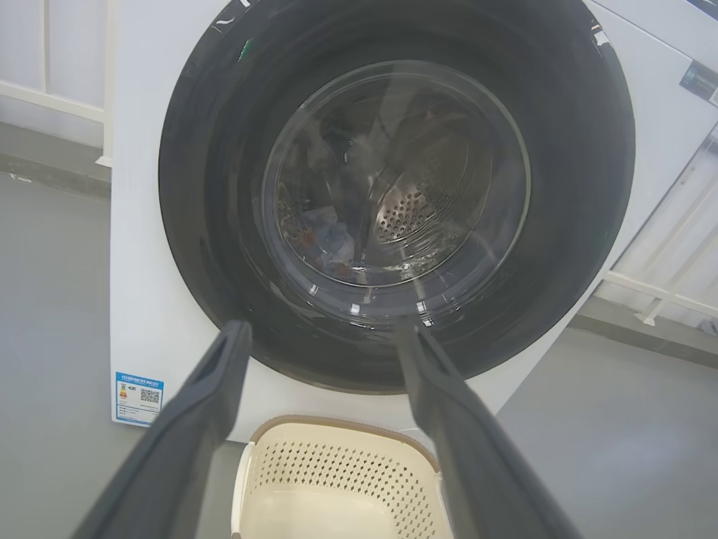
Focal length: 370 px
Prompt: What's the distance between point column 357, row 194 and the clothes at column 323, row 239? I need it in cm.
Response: My estimate is 6.9 centimeters.

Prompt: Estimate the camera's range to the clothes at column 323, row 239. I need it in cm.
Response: Its depth is about 44.5 centimeters.

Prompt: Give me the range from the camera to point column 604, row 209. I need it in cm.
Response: I'd estimate 38.1 centimeters.

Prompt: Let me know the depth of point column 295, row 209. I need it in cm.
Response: 41.6 centimeters from the camera.

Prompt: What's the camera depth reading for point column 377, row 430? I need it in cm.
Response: It's roughly 55.1 centimeters from the lens.

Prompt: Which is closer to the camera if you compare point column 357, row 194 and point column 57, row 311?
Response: The nearer one is point column 357, row 194.

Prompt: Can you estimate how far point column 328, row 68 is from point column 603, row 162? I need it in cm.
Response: That's roughly 27.5 centimeters.

